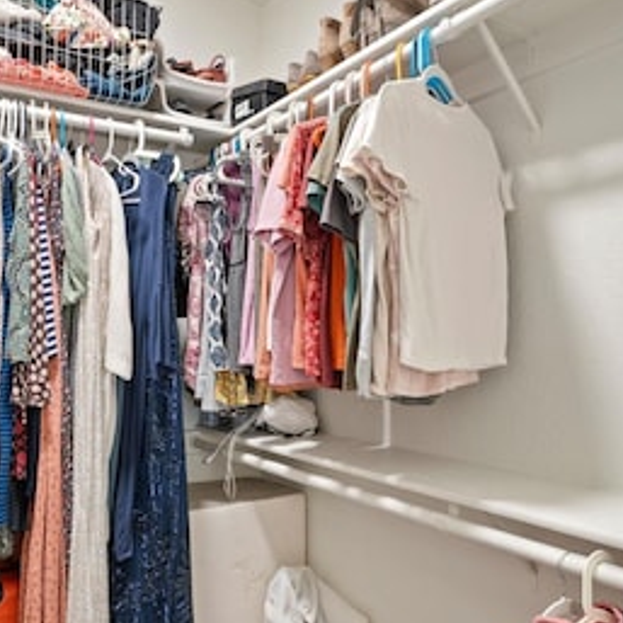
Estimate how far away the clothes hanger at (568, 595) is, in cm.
109.9
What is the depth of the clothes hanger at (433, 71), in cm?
124.9
